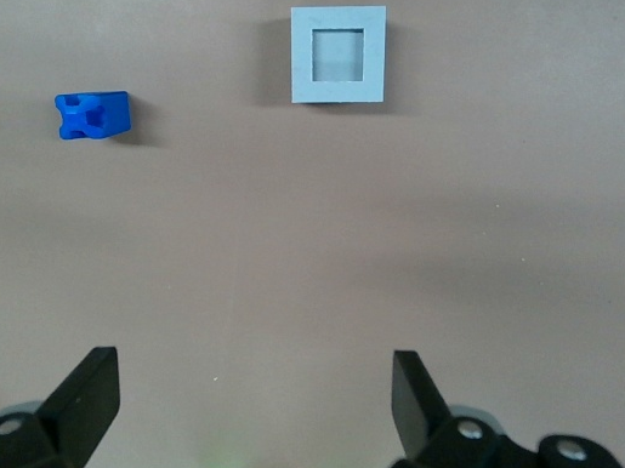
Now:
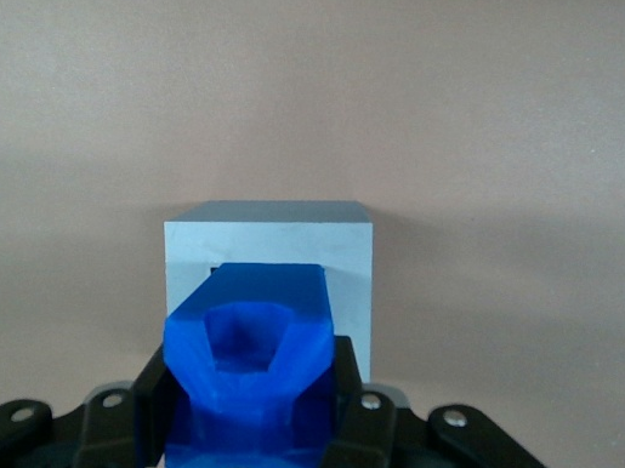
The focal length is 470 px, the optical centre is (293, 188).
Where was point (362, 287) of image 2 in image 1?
[379, 37]
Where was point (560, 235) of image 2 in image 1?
[480, 33]
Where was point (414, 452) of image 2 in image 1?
on the gripper
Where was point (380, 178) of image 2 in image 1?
[386, 2]
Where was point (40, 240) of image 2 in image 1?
[200, 41]
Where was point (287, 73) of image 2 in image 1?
out of view
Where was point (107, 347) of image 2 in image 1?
[237, 101]
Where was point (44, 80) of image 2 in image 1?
out of view
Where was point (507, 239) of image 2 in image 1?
[452, 35]
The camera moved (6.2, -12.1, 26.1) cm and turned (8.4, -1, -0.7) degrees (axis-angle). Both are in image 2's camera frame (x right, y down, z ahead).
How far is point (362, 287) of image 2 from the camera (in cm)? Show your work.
Same point in image 1: (379, 37)
Lens distortion: small
Corrected for the turn = (379, 37) rotated by (-8.4, 1, 0.7) degrees = (386, 111)
Parallax in y = 111 − 287 = -176 px
Pixels from centre = 111 − 188 = -77 px
Depth = (focal length × move down − pixels from centre × move ahead) ÷ parallax = (470 × (-12.1) − (-77) × 26.1) ÷ (-176) = (-5687 − (-2009.7)) ÷ (-176) = -3677.3 ÷ (-176) = 20.9 cm
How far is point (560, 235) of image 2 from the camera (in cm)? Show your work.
Same point in image 1: (480, 33)
Lens distortion: small
Corrected for the turn = (480, 33) rotated by (-8.4, 1, 0.7) degrees = (484, 108)
Parallax in y = 108 − 235 = -127 px
Pixels from centre = 108 − 188 = -80 px
Depth = (focal length × move down − pixels from centre × move ahead) ÷ parallax = (470 × (-12.1) − (-80) × 26.1) ÷ (-127) = (-5687 − (-2088)) ÷ (-127) = -3599 ÷ (-127) = 28.3 cm
